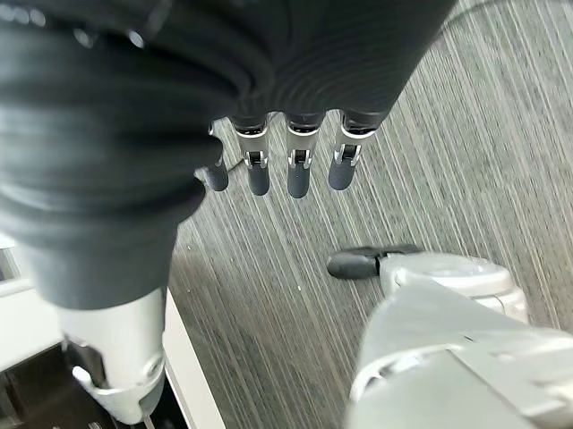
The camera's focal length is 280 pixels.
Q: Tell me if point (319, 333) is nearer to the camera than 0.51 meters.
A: no
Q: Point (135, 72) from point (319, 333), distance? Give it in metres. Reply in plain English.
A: As the crow flies, point (135, 72) to point (319, 333) is 0.723 meters.
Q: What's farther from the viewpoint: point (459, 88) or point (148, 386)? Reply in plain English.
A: Of point (459, 88) and point (148, 386), the more distant from the viewpoint is point (459, 88).
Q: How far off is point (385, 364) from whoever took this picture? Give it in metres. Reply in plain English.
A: Point (385, 364) has a depth from the camera of 0.166 meters.
